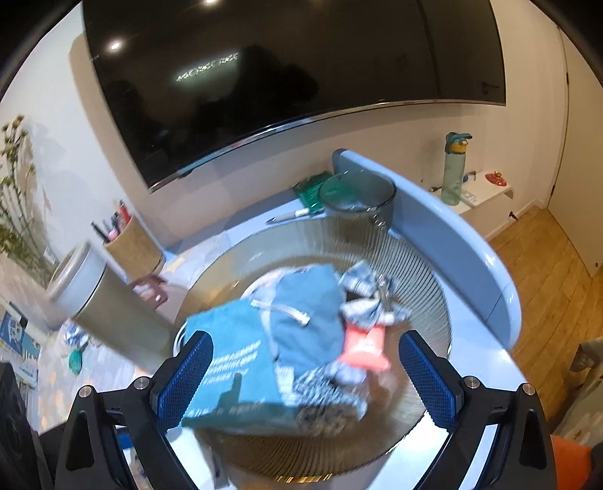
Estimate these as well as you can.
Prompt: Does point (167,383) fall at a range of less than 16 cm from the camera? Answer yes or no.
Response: Yes

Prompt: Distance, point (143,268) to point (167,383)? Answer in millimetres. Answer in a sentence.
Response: The direct distance between point (143,268) and point (167,383) works out to 419 mm.

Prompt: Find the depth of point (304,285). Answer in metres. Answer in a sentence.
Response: The estimated depth of point (304,285) from the camera is 0.237 m.

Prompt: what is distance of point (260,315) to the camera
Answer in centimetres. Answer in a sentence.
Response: From where the picture was taken, point (260,315) is about 22.9 cm away.

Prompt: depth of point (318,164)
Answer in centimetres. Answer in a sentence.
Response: Point (318,164) is at a depth of 48.5 cm.

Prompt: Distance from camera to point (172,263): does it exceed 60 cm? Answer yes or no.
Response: No

